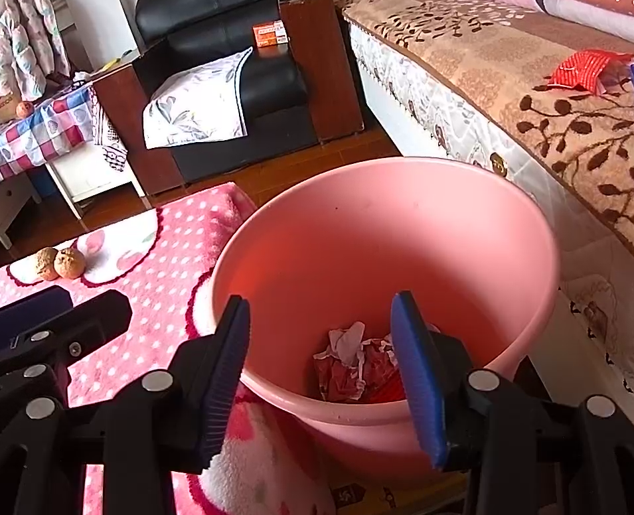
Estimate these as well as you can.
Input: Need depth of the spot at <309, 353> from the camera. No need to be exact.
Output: 39 cm
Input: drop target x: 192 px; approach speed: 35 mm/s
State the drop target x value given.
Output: 192 px
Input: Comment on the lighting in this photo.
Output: Bright indoor light, with some pale areas washed out
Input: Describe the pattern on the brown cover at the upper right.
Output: It has dark brown leafy branches on a lighter tan and brown background.
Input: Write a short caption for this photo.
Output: Gripper over a pink bin in a furnished room
